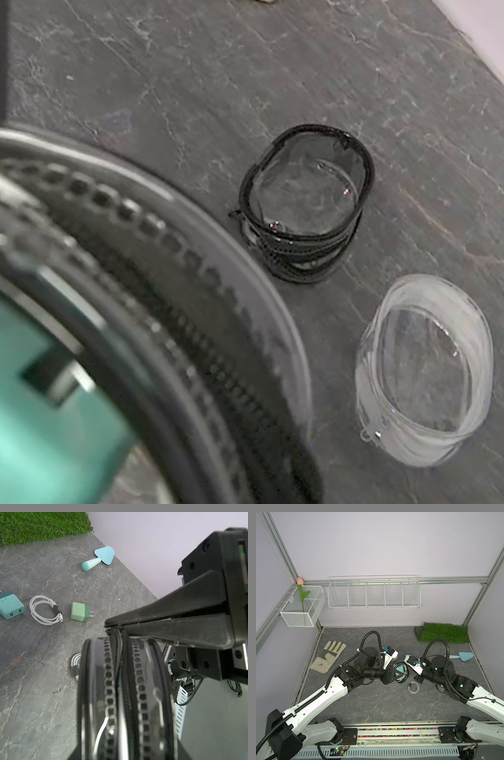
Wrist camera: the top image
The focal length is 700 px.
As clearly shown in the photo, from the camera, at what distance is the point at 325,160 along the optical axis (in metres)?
0.510

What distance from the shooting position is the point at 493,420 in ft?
1.437

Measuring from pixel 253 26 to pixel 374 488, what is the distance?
14.14 inches

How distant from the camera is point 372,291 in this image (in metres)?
0.464

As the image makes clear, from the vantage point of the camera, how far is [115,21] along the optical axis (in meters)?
0.528

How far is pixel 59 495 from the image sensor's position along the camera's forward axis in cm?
6.6

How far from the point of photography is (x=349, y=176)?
0.502 meters

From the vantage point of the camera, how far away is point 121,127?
477 millimetres

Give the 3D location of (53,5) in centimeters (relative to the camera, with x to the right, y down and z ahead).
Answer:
(-14.2, -16.9, 51.7)

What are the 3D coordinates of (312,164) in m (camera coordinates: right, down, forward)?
(0.048, -0.062, 0.510)

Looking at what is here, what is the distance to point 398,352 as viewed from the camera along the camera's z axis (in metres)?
0.441

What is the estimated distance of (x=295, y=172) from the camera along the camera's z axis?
0.502 metres

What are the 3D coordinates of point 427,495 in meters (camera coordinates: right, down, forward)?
(0.103, 0.128, 0.397)
